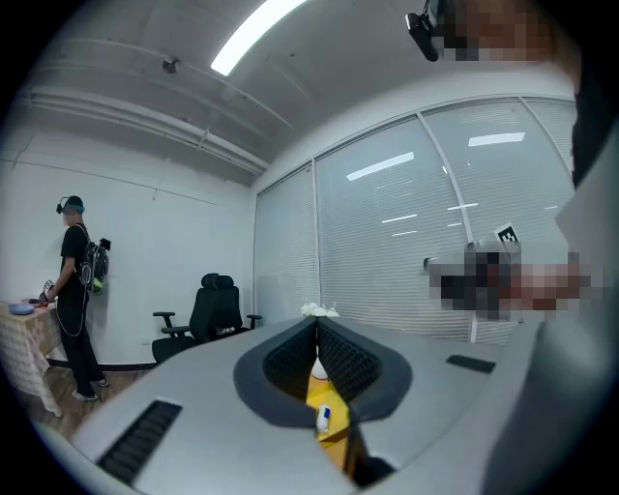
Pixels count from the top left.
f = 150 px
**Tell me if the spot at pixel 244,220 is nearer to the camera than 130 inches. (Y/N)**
Y

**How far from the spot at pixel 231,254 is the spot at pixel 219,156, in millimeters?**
approximately 1359 millimeters

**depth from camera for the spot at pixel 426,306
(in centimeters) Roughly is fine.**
approximately 72 centimeters

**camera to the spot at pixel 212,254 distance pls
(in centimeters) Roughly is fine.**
approximately 168 centimeters

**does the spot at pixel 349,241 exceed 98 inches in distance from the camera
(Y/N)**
N

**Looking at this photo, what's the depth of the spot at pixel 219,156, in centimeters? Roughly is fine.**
approximately 156 centimeters

